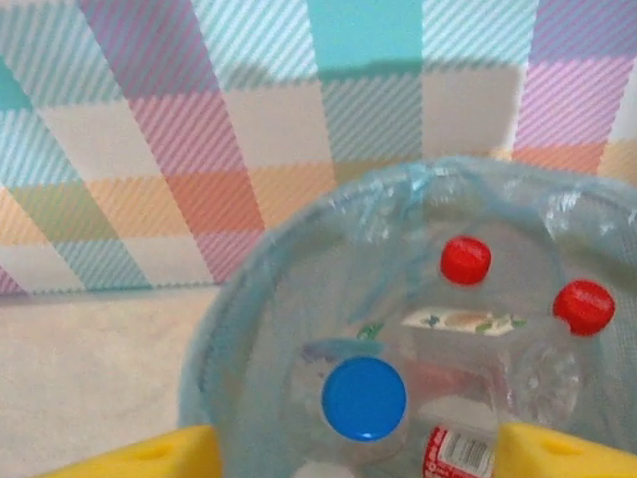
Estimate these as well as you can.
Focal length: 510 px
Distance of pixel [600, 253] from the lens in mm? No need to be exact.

282 mm

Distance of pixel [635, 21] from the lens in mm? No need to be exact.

381 mm

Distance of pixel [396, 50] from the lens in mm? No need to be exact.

413 mm

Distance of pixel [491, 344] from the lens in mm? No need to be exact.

236 mm

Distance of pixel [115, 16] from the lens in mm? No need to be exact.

408 mm

